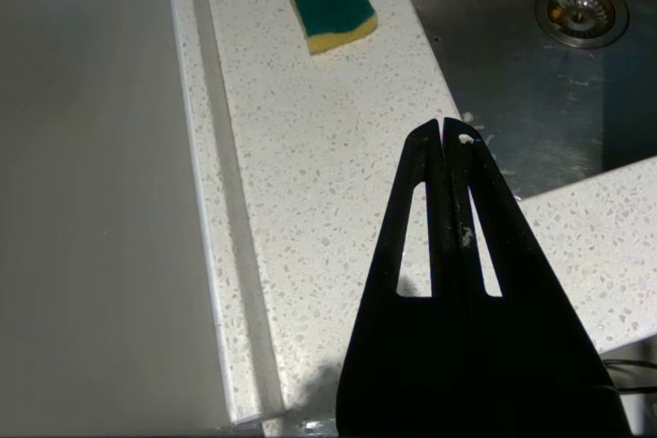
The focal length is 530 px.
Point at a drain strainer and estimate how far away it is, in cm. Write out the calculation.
Position in the image: (581, 5)
Endpoints: (536, 12), (628, 12)
Apparent span = 628 - 536 = 92 px
True span ~ 11.5 cm
Depth = focal length * true span / apparent span = 530 * 11.5 / 92 = 66.2 cm
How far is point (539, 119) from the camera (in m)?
0.601
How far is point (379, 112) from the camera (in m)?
0.372
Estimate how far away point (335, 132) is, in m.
0.367
